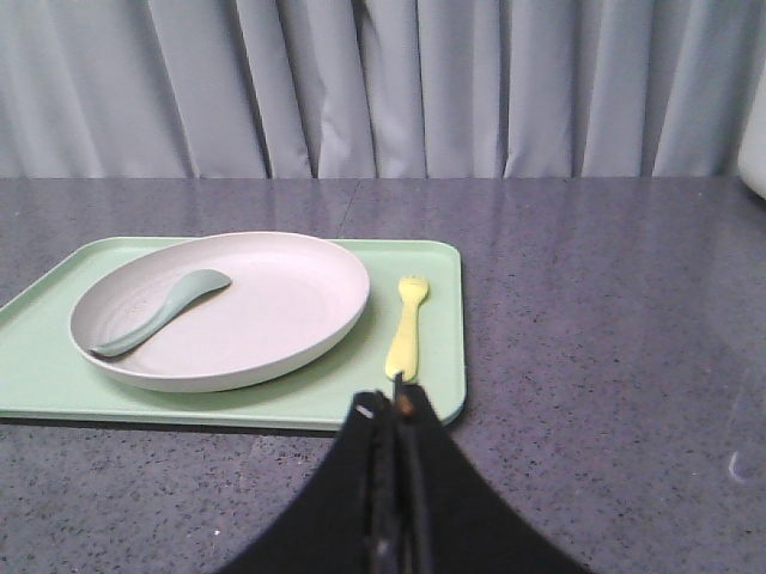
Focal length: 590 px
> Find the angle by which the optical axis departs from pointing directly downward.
approx. 61 deg
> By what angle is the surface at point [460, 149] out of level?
approx. 89 deg
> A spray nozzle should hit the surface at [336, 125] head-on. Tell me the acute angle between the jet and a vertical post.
approx. 88 deg
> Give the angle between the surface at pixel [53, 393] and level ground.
approx. 1 deg
